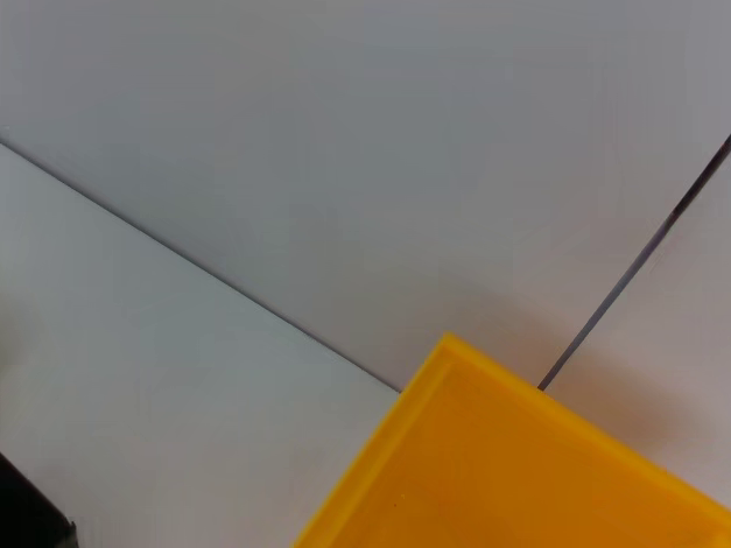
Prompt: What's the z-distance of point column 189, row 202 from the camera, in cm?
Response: It's 41.9 centimetres away.

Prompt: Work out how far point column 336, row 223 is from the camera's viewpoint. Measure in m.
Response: Maybe 0.362 metres.

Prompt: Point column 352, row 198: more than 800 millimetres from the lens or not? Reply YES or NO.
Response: NO.

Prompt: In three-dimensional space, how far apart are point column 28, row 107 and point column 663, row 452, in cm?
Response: Roughly 41.6 centimetres.

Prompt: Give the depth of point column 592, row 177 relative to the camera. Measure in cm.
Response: Roughly 26.9 centimetres.

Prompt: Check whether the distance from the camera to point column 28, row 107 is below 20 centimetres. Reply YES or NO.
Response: NO.

